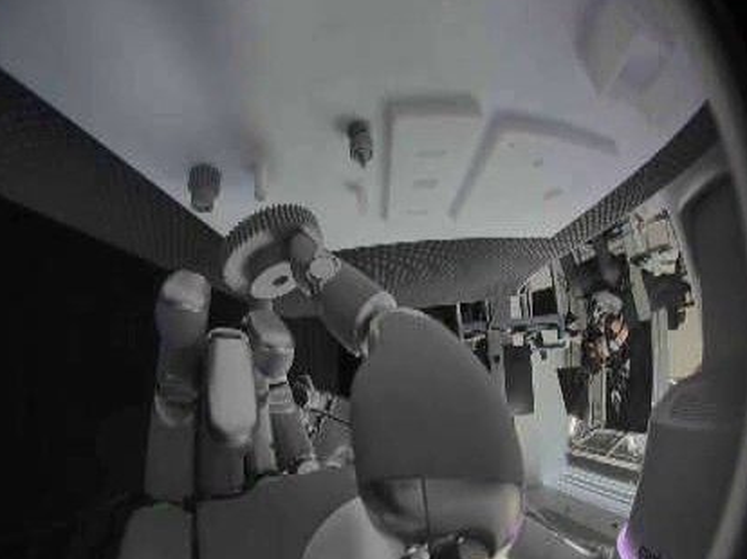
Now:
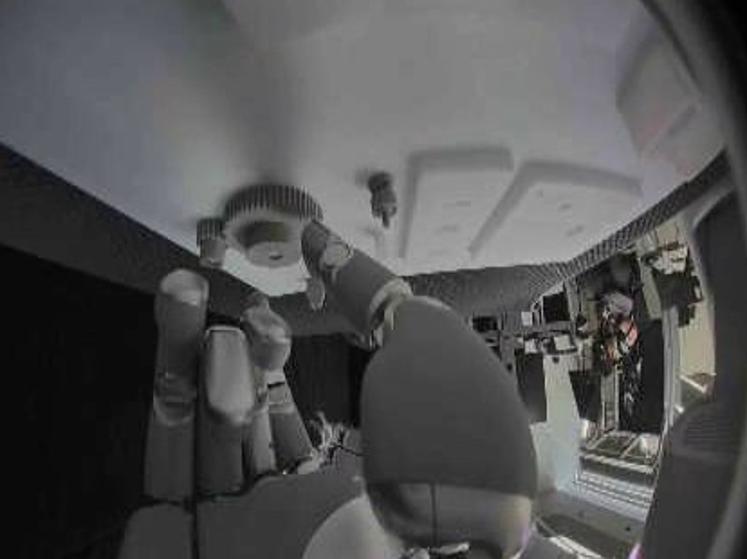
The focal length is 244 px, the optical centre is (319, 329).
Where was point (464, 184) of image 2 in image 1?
[437, 132]
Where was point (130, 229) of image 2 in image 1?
[125, 179]
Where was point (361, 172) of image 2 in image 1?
[340, 118]
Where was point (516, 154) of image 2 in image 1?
[485, 103]
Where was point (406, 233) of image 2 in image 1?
[386, 189]
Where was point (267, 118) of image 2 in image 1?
[255, 62]
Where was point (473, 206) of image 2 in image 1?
[449, 158]
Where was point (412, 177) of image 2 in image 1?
[387, 124]
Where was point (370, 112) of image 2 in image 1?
[345, 58]
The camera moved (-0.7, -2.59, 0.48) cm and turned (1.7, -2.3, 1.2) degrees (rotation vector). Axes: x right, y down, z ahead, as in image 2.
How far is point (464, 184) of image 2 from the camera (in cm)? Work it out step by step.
Same point in image 1: (437, 132)
Lens distortion: too large to triangulate
Depth by eye ≈ 10.5 cm
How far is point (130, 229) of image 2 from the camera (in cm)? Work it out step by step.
Same point in image 1: (125, 179)
Lens distortion: too large to triangulate
Depth by eye ≈ 13.8 cm
